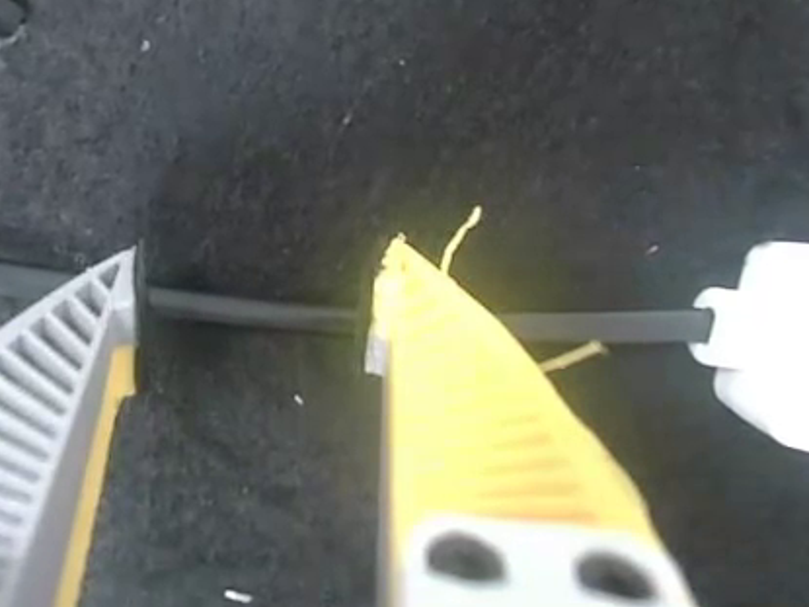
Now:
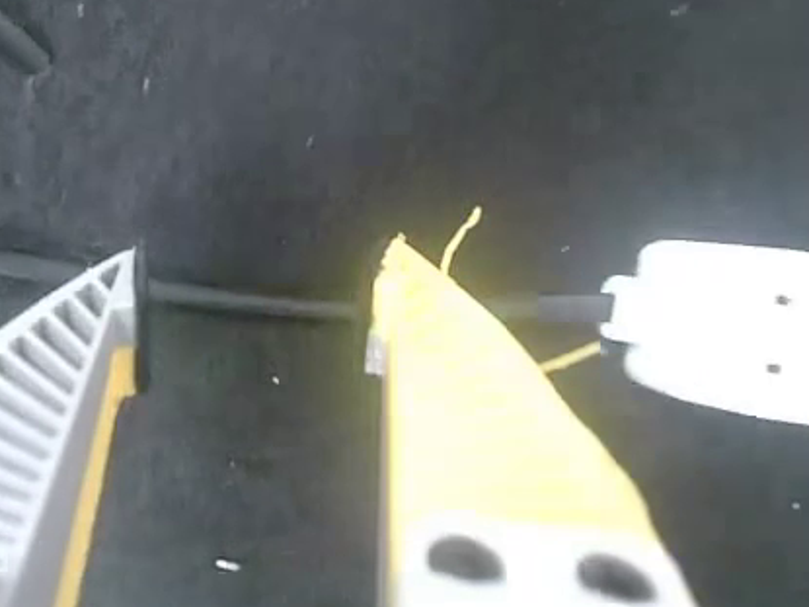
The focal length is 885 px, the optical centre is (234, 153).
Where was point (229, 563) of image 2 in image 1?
[239, 594]
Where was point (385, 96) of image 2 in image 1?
[438, 65]
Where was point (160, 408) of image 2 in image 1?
[160, 430]
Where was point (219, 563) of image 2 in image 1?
[228, 594]
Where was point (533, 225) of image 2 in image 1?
[607, 222]
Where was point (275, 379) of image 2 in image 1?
[294, 398]
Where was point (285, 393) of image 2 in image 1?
[305, 413]
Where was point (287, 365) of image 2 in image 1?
[308, 382]
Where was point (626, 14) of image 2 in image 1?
out of view
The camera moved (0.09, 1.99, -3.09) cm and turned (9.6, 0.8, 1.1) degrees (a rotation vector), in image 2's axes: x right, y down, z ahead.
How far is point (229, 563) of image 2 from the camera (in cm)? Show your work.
In image 1: (239, 594)
Lens distortion: small
Without the rotation = (239, 594) rotated by (-9.6, -0.8, -1.1) degrees = (237, 798)
Parallax in y = 798 − 563 = 235 px
Pixels from centre = 798 − 153 = 645 px
Depth = (focal length × move down − pixels from centre × move ahead) / parallax = (885 × 1.99 − 645 × (-3.09)) / 235 = (1761.15 − (-1993.05)) / 235 = 3754.2 / 235 = 16.0 cm
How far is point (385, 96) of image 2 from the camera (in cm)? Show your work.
In image 1: (438, 65)
Lens distortion: small
Without the rotation = (438, 65) rotated by (-9.6, -0.8, -1.1) degrees = (424, 210)
Parallax in y = 210 − 96 = 114 px
Pixels from centre = 210 − 153 = 57 px
Depth = (focal length × move down − pixels from centre × move ahead) / parallax = (885 × 1.99 − 57 × (-3.09)) / 114 = (1761.15 − (-176.13)) / 114 = 1937.28 / 114 = 17.0 cm
